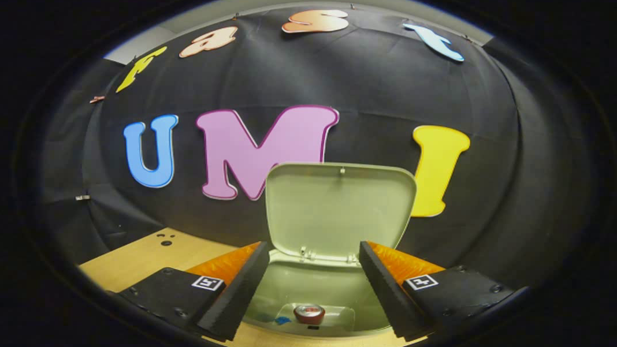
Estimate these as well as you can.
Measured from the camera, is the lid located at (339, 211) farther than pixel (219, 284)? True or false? True
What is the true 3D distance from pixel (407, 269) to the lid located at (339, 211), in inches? 6.1
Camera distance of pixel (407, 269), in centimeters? 8.7
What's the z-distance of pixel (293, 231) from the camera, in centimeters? 25.9
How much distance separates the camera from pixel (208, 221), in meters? 0.564
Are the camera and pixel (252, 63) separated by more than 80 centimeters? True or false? False
